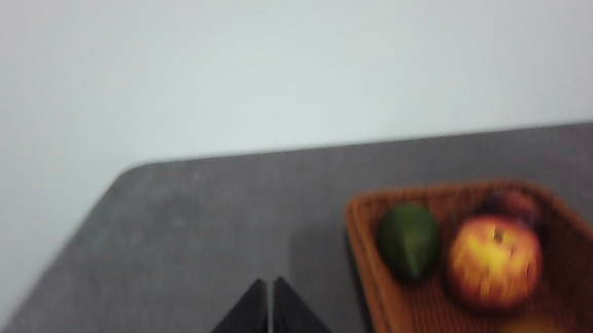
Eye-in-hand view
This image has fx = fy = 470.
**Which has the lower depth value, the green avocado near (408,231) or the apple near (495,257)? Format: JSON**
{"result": "apple"}

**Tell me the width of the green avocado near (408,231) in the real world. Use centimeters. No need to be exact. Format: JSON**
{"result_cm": 5}

